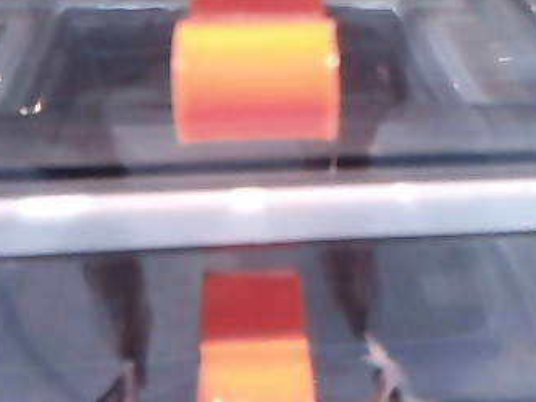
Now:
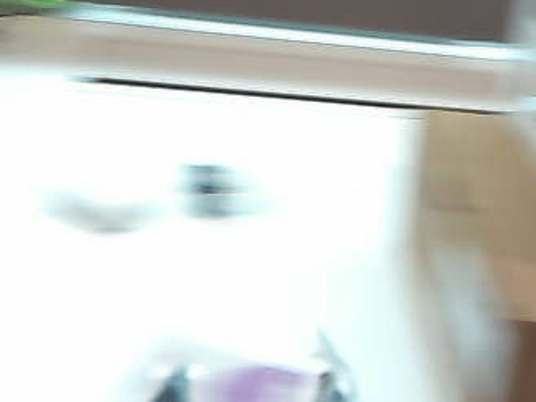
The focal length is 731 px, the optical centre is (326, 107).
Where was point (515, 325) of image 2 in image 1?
out of view
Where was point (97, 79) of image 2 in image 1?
out of view
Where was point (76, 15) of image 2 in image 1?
out of view
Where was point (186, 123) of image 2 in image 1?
out of view
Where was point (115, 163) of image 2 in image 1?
out of view
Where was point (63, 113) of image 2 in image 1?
out of view
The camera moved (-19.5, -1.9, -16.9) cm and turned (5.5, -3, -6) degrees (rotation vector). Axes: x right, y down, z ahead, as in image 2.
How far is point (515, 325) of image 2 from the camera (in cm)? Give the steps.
Match in image 1: out of view, so can't triangulate
Depth by eye ≈ 27.2 cm
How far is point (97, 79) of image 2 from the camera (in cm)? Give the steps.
Match in image 1: out of view, so can't triangulate
Depth by eye ≈ 63.8 cm
